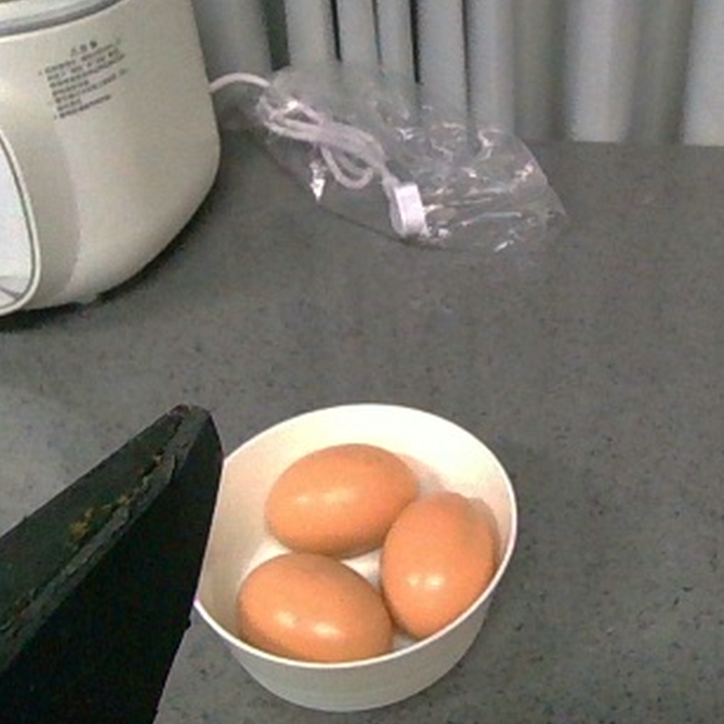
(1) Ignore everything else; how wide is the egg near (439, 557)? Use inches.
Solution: Roughly 2.0 inches
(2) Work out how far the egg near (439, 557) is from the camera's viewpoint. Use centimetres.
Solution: Roughly 32.9 centimetres
